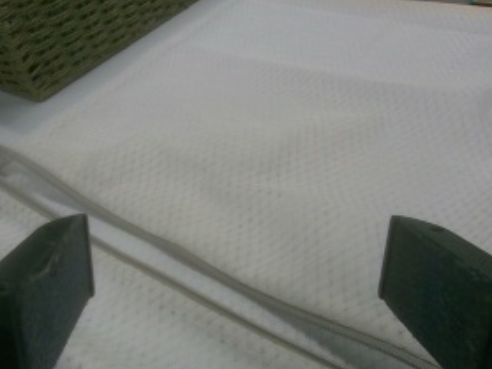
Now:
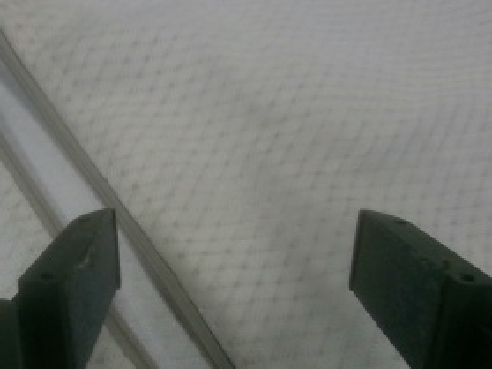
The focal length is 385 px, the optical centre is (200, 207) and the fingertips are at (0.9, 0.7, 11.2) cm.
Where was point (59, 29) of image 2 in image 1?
[82, 163]
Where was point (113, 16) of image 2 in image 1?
[108, 149]
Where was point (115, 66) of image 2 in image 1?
[118, 170]
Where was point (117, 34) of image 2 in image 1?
[114, 155]
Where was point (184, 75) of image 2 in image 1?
[155, 162]
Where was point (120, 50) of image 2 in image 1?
[118, 162]
